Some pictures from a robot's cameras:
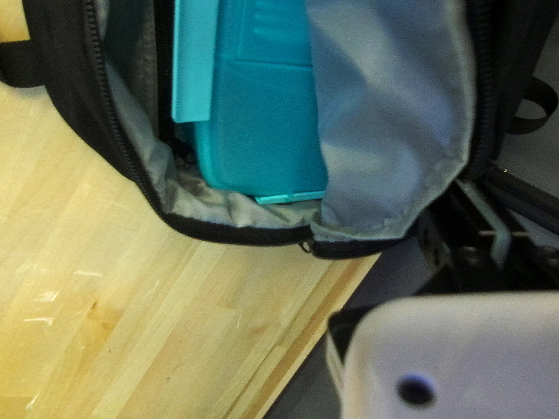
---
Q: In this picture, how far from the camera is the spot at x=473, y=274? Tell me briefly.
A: Maybe 10.5 centimeters.
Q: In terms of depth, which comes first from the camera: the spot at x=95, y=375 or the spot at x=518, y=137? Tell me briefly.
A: The spot at x=95, y=375 is the nearer one.
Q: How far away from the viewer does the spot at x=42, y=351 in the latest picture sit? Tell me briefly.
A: Estimated at 34.4 centimeters.
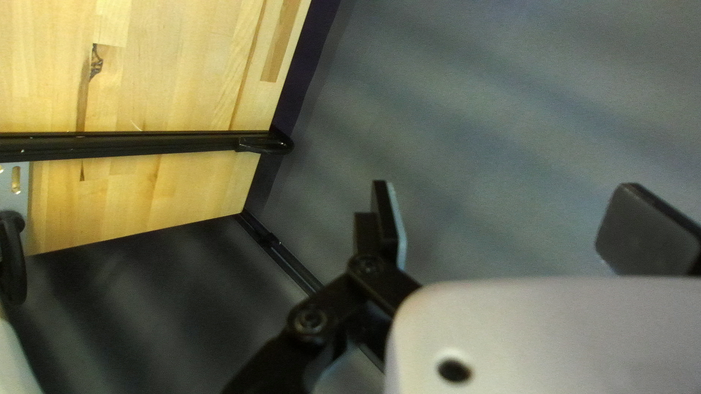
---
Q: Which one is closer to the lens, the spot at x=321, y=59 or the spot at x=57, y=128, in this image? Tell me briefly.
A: I'd say the spot at x=57, y=128.
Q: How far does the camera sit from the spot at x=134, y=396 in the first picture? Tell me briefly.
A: Around 42.1 centimeters.
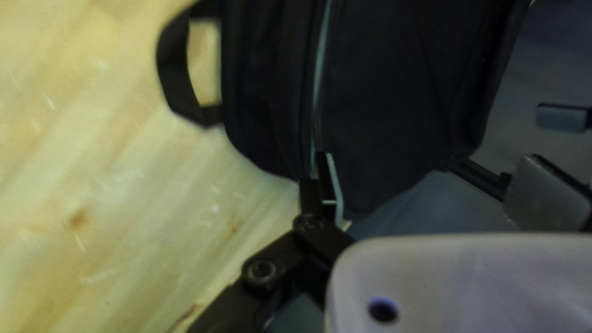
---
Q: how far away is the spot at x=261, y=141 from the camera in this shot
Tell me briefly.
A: It's 33.4 centimeters away.
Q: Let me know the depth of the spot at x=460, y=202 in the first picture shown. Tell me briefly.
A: Its depth is about 13.2 centimeters.
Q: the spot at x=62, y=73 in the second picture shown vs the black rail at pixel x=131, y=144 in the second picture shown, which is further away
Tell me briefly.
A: the black rail at pixel x=131, y=144 in the second picture shown
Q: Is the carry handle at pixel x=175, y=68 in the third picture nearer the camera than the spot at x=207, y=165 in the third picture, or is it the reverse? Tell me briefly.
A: The carry handle at pixel x=175, y=68 in the third picture is closer.
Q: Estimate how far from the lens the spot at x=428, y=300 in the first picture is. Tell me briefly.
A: Approximately 7.9 centimeters.
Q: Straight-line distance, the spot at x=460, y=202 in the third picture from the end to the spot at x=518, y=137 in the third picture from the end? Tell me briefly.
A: Approximately 54.8 centimeters.
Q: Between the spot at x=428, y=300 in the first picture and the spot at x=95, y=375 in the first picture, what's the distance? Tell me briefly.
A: Close to 38.7 centimeters.
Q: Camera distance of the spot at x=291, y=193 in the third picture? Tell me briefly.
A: Looks like 46.3 centimeters.
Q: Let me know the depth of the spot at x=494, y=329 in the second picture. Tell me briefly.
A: Close to 7.0 centimeters.
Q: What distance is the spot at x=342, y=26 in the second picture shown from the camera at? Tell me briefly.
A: 65.9 centimeters from the camera.
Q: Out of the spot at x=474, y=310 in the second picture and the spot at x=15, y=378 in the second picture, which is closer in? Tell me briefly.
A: The spot at x=474, y=310 in the second picture is the nearer one.
